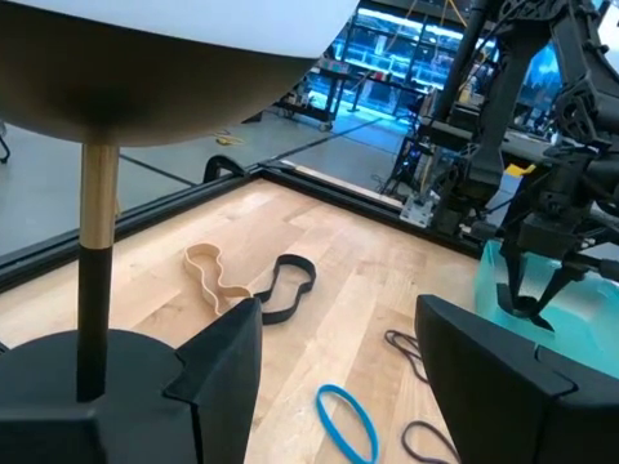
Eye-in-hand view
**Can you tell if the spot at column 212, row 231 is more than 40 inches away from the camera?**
no

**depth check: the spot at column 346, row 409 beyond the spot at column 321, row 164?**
no

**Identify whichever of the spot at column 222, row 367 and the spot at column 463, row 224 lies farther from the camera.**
the spot at column 463, row 224

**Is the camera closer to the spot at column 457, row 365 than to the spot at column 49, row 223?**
yes

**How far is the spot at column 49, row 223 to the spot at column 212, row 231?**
74.6 inches

